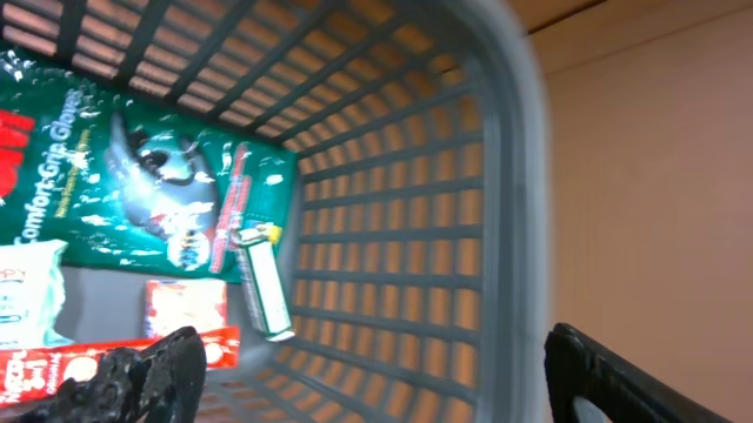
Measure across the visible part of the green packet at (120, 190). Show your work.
True size ≈ 13.0 cm
Edges: (92, 267), (152, 107)
Size in the image = √((152 - 92)² + (267 - 107)²) = 171 px
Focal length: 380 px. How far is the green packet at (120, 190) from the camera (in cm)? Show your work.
Depth = focal length · true size / size in the image = 380 · 13.0 / 171 = 28.9 cm
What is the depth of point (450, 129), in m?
0.274
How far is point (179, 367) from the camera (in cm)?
8.2
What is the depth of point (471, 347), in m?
0.244
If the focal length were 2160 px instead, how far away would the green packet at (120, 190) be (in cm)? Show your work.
Depth = focal length · true size / size in the image = 2160 · 13.0 / 171 = 164.2 cm
